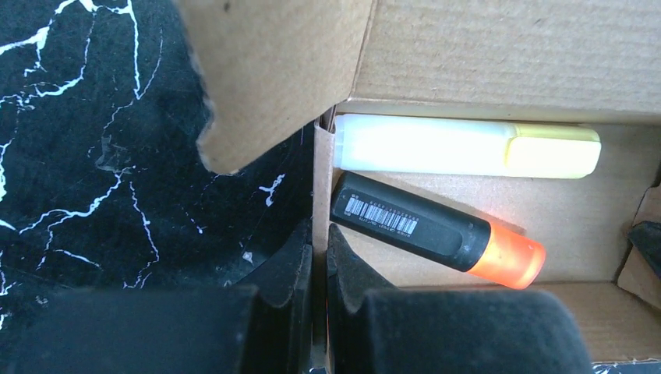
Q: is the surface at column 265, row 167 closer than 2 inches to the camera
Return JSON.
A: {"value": false}
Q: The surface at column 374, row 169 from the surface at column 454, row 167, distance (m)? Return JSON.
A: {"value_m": 0.035}
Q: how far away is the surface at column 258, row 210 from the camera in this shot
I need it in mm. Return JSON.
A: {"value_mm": 152}
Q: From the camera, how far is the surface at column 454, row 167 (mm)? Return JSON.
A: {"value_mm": 147}
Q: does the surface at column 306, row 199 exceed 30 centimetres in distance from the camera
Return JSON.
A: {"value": false}
